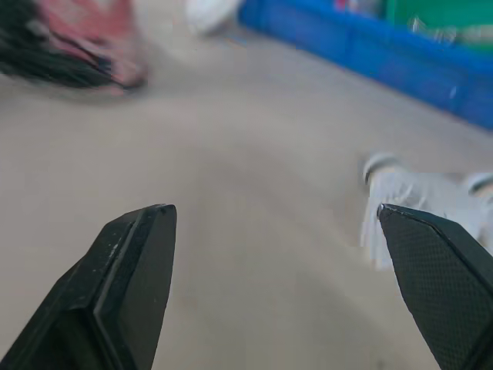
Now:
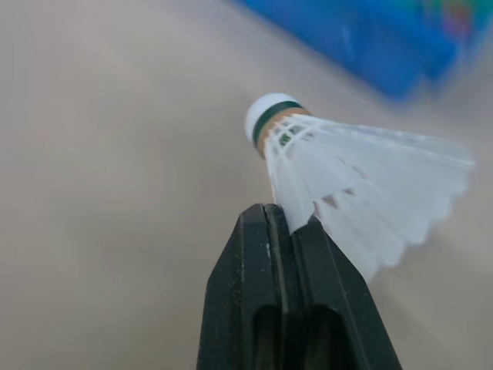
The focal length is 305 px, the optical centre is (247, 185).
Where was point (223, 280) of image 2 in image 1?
on the gripper
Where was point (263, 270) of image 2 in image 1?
on the gripper
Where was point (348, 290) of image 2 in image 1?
on the gripper
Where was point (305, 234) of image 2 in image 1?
on the gripper
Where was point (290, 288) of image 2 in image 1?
on the gripper
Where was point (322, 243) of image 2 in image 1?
on the gripper
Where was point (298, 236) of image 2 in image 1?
on the gripper
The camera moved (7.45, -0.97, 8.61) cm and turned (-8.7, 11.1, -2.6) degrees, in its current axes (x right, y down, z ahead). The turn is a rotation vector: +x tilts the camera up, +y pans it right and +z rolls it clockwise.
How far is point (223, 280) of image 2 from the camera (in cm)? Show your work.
In image 1: it moves with the camera, so can't triangulate
Estimated depth: about 6.2 cm
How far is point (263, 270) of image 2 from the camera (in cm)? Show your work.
In image 1: it moves with the camera, so can't triangulate
Estimated depth: about 6.1 cm
